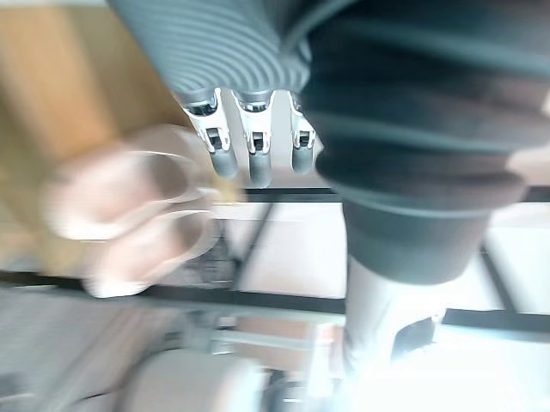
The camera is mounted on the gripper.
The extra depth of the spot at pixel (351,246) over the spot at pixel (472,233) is 1 inch.
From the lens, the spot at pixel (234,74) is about 3 inches away.
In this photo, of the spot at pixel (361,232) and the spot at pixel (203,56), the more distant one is the spot at pixel (361,232).
